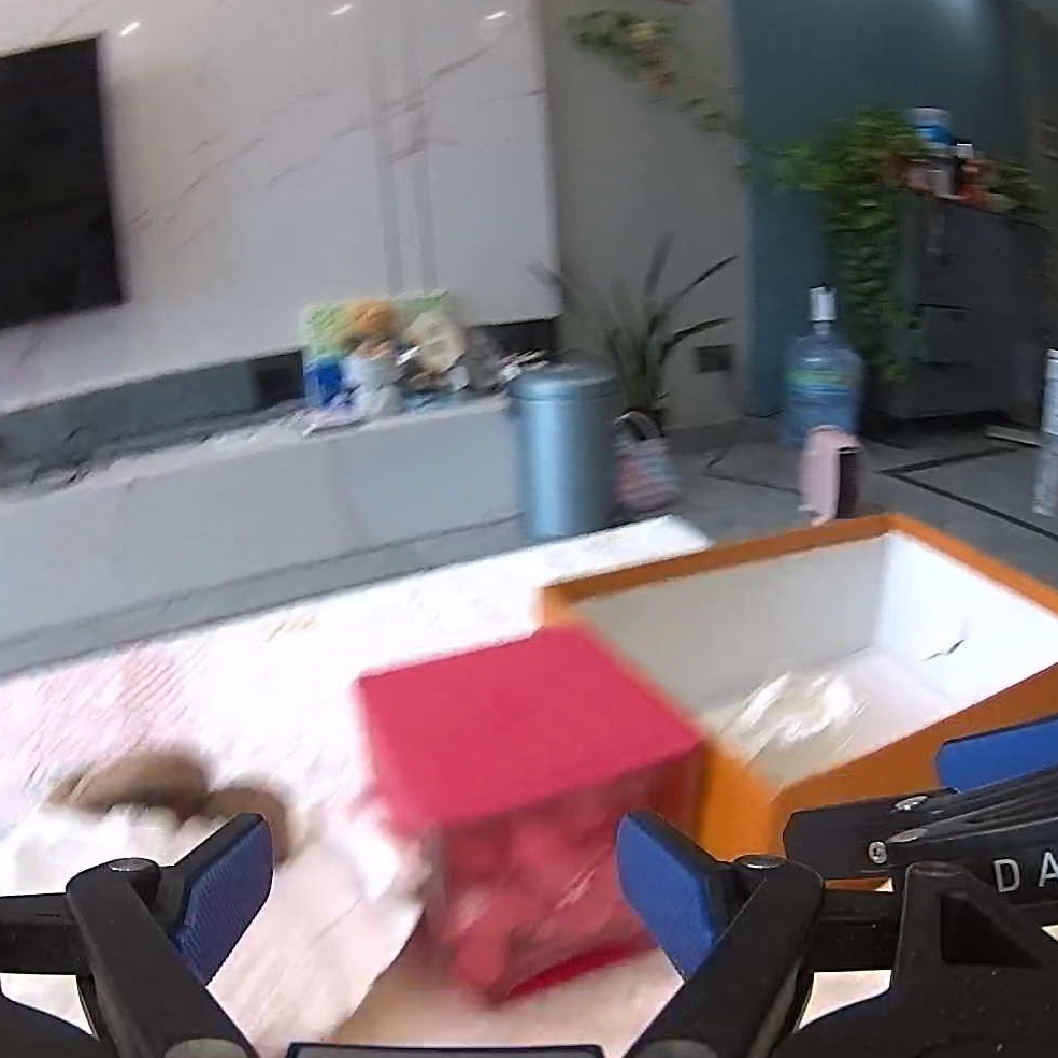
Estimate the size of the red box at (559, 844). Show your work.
True size ≈ 15.5 cm
Edges: (508, 643), (591, 967)
Size in pixels = √((591 − 508)² + (967 − 643)²) = 334 px
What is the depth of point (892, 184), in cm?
213.3
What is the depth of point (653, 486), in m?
2.040
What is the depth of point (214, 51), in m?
1.512
